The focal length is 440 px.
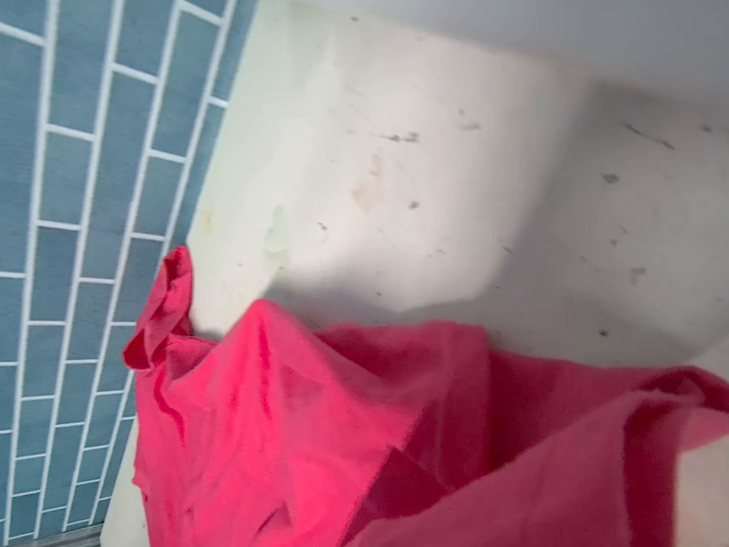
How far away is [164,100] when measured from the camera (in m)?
0.43

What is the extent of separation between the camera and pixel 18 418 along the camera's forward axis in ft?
1.82

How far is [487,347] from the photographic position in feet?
0.58

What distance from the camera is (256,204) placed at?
1.173 ft

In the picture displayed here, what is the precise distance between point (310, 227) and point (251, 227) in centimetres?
8.5

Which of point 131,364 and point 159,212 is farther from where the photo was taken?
point 159,212

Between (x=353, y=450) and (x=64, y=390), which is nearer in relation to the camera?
(x=353, y=450)

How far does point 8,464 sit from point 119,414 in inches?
6.04

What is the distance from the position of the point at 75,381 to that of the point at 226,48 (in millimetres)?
434

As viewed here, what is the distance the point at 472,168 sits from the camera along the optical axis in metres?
0.20

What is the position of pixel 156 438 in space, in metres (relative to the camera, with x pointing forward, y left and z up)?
(0.451, 0.220, -0.165)

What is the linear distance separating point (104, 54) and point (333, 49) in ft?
0.73

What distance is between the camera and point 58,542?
0.73 meters

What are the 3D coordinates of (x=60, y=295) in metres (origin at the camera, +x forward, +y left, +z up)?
(0.486, 0.339, -0.025)

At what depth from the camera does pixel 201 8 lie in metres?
0.40

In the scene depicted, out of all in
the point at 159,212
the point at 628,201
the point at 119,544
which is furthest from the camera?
the point at 119,544

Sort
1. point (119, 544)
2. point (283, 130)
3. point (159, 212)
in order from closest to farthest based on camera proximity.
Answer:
point (283, 130)
point (159, 212)
point (119, 544)

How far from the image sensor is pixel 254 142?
370mm

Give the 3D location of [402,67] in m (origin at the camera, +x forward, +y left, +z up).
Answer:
(0.244, -0.020, 0.100)

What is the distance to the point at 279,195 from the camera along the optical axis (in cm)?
33.1

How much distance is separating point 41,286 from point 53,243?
5.4 centimetres

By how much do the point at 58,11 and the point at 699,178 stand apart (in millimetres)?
432
